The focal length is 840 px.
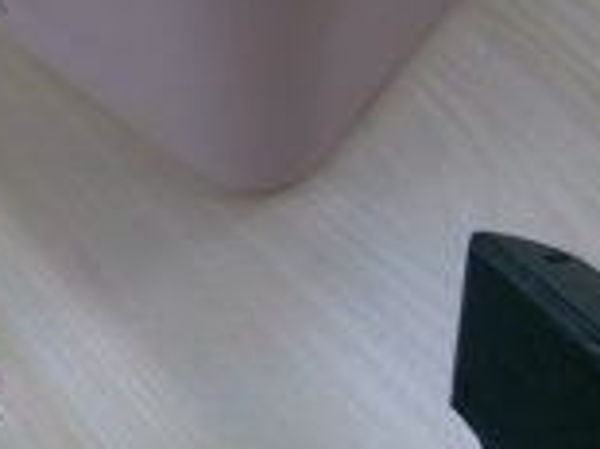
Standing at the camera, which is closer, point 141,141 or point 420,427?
point 420,427

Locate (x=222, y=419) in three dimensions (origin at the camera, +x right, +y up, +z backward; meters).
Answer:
(-0.019, -0.046, -0.199)

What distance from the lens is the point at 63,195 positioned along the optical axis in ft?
0.714

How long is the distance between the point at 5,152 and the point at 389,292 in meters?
0.108

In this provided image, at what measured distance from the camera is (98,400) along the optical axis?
20.0 centimetres

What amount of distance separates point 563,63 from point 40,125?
13.8 cm

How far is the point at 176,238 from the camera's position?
0.703 feet

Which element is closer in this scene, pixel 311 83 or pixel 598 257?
pixel 311 83

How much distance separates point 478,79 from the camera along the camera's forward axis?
0.752ft

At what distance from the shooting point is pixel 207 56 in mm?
159

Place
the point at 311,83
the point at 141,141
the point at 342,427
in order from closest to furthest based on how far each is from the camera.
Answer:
the point at 311,83, the point at 342,427, the point at 141,141

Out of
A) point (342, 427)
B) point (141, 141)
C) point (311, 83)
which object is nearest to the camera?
point (311, 83)

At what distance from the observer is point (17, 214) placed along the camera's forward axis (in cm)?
21.6

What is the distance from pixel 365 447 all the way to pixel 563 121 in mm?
95

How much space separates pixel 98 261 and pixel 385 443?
82 mm

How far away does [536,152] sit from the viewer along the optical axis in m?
0.223

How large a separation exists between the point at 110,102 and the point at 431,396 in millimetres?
108

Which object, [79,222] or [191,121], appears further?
[79,222]

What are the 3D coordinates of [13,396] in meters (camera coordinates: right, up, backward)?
(-0.071, -0.043, -0.200)

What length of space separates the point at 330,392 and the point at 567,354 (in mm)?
122

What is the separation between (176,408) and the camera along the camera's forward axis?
0.655 ft

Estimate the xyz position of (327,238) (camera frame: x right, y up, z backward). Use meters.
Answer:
(0.006, -0.003, -0.214)

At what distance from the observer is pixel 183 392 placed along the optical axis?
0.659 feet
